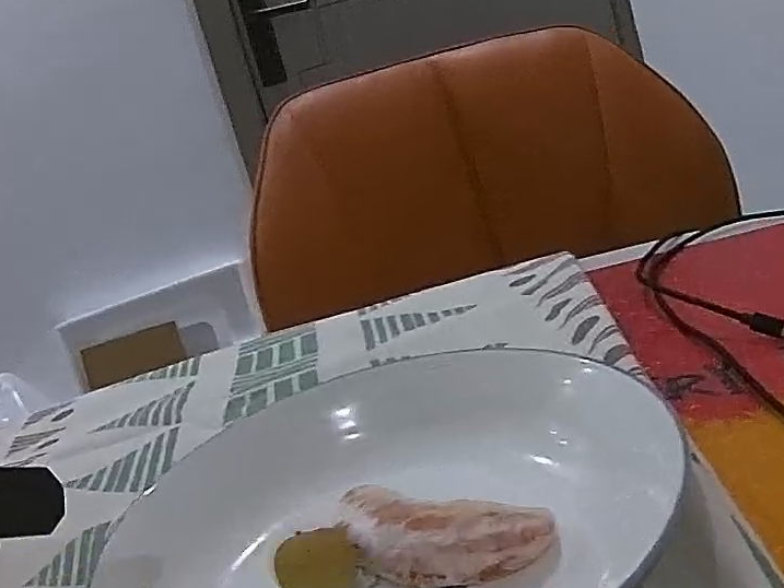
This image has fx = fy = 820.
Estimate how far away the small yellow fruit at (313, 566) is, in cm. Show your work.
Physical size ≈ 2.9 cm
Endpoints: (273, 566), (357, 566)
Apparent size = 357 − 273 = 84 px
Depth = focal length × physical size / apparent size = 820 × 2.9 / 84 = 28.3 cm
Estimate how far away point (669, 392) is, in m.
0.36
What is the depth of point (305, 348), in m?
0.52
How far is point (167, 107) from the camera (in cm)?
159.2
